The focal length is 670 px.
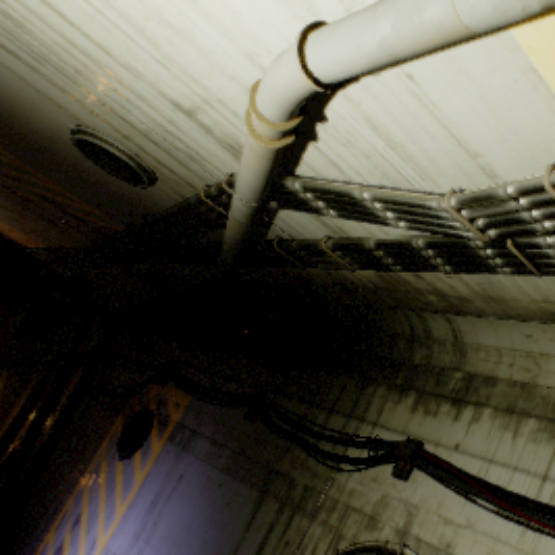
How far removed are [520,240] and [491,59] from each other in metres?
1.43

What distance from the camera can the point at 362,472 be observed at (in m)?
6.51

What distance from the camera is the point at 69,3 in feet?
15.2

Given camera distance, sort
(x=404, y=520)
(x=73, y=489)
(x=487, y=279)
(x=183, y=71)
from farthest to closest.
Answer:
(x=73, y=489) > (x=404, y=520) > (x=487, y=279) > (x=183, y=71)

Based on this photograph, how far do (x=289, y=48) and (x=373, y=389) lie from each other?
4495 mm

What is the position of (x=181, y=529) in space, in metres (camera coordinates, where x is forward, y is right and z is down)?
(8.51, -1.08, 3.11)

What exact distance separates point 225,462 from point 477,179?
5863 millimetres

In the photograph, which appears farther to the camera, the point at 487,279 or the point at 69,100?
the point at 69,100

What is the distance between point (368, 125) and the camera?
13.0 feet

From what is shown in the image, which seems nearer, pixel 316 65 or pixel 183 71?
pixel 316 65

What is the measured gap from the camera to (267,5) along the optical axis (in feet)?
11.4

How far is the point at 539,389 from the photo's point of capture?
17.5ft

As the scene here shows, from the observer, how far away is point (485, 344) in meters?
5.97

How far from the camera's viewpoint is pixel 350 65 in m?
3.02

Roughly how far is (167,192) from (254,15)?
149 inches

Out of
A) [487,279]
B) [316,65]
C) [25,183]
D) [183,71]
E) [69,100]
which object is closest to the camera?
[316,65]

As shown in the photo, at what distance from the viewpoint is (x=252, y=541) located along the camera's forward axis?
287 inches

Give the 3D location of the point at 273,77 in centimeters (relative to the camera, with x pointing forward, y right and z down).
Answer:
(356, 2, -102)

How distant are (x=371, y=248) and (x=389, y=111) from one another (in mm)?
1813

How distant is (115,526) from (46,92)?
242 inches

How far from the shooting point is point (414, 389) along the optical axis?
6.58 metres

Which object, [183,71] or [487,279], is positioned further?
[487,279]

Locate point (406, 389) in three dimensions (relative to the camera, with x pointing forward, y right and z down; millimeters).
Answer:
(6675, 1353, 1162)
